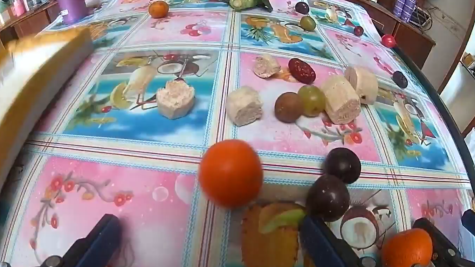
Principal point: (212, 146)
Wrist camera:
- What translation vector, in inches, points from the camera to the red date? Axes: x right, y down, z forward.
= (3.3, -3.0, 6.9)
